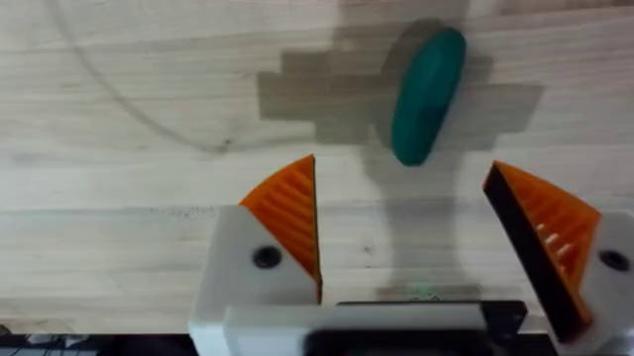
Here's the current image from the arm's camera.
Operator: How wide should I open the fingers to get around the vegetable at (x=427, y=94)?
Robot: Approximately 3.0 cm.
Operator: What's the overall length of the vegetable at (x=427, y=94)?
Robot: Approximately 8.0 cm.
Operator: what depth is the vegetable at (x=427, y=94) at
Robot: Approximately 20.3 cm.
